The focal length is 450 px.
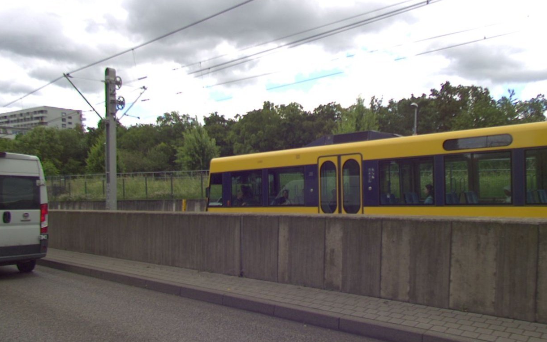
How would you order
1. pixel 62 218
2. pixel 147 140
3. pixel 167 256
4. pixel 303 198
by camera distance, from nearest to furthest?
pixel 62 218 < pixel 167 256 < pixel 303 198 < pixel 147 140

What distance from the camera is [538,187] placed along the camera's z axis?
360 inches

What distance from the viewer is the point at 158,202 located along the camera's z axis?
24366 mm

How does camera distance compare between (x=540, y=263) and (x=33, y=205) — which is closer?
(x=540, y=263)

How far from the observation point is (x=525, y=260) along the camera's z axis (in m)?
4.65

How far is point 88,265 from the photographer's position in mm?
9538

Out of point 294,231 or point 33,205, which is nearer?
point 294,231

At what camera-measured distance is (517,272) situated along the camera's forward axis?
468 centimetres

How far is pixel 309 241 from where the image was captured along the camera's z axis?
21.4ft

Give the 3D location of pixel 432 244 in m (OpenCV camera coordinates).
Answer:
(1.91, 0.85, 5.30)

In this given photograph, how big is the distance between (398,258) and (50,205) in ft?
20.4

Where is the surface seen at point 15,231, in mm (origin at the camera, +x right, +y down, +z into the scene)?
(-4352, 999, 7518)

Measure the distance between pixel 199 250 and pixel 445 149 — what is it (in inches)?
241

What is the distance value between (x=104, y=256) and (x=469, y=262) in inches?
330

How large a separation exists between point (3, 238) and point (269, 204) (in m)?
8.23

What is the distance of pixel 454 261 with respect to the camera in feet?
16.8

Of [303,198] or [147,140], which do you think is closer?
[303,198]

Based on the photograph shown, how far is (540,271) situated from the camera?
456 centimetres

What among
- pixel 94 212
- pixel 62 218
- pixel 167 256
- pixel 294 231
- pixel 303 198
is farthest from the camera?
pixel 303 198

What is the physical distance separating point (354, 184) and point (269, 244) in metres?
5.70

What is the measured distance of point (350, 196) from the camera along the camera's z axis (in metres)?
12.0

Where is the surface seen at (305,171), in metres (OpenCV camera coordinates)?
(1.16, 0.00, 16.09)

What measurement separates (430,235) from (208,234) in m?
4.08
